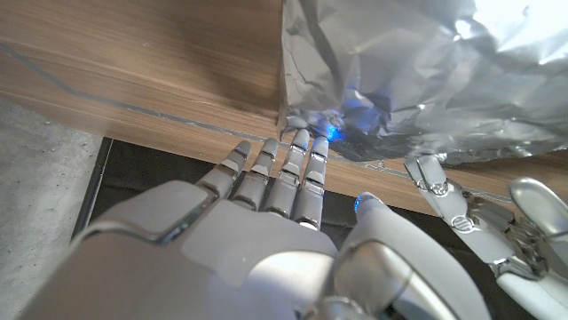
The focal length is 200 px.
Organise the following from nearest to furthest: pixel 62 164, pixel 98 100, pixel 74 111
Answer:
pixel 98 100
pixel 74 111
pixel 62 164

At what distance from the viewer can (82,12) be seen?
12.9cm

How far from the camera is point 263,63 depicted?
0.139 m

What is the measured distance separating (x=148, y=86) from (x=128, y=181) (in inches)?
16.86

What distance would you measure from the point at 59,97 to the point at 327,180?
1.518 ft

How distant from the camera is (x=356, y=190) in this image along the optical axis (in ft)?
1.553

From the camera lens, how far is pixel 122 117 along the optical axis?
0.321 m

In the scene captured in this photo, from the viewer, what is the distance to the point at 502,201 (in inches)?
12.20

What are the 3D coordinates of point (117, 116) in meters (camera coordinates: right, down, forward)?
(-0.272, -0.075, 0.316)

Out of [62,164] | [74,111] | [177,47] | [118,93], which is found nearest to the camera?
[177,47]

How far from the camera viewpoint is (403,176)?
303 mm

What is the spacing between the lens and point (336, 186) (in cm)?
47.2

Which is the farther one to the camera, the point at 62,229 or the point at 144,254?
the point at 62,229

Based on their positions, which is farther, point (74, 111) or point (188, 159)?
point (188, 159)

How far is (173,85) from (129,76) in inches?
1.78

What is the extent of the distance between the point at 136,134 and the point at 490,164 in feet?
1.843

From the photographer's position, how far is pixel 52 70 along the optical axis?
0.712 feet

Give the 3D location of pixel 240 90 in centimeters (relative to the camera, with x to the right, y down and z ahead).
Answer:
(-4.1, -6.3, 17.5)

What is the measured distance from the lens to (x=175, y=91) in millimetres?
202

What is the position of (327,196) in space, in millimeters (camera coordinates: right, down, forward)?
(109, 76, 544)

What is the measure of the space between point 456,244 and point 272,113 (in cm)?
67.7

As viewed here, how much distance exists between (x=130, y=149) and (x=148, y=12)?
20.98 inches

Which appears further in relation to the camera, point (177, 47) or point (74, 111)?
point (74, 111)
